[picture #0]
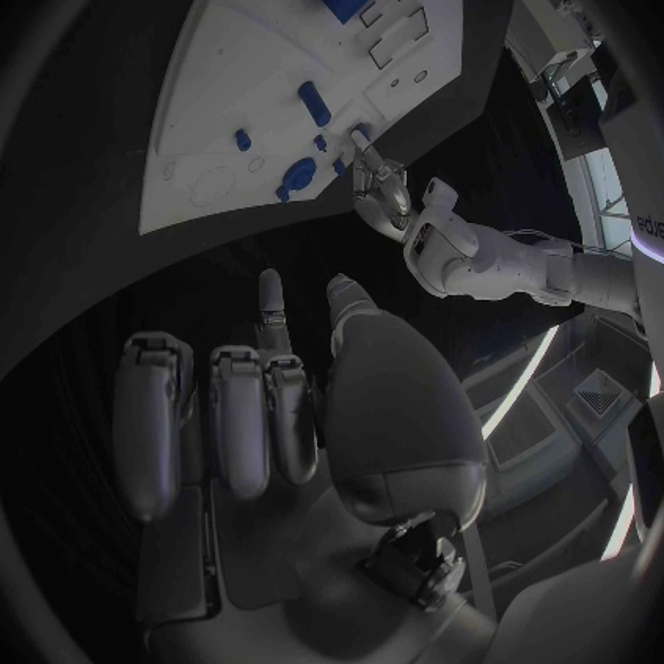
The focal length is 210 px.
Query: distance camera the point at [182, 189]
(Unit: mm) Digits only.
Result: 176
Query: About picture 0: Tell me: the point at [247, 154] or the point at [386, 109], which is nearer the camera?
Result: point at [247, 154]
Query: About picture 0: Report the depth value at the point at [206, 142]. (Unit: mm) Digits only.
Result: 135
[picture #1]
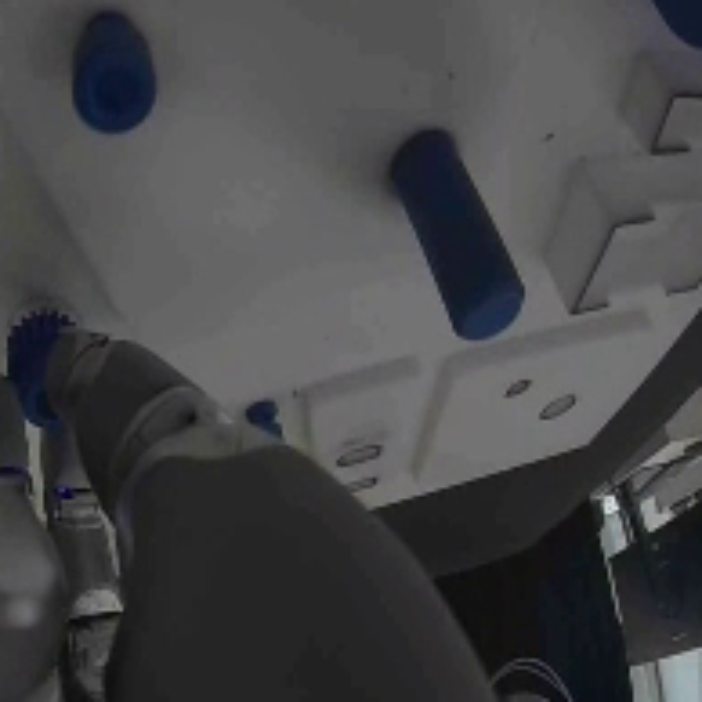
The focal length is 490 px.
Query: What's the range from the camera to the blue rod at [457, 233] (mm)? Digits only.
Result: 105
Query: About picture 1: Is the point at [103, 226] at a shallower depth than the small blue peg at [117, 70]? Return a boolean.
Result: False
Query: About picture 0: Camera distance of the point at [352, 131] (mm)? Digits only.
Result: 272
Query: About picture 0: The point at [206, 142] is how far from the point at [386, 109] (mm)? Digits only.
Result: 275
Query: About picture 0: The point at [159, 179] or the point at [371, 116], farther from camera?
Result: point at [371, 116]
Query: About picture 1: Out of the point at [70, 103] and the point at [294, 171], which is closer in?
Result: point at [70, 103]
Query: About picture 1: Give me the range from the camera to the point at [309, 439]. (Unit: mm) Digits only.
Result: 228
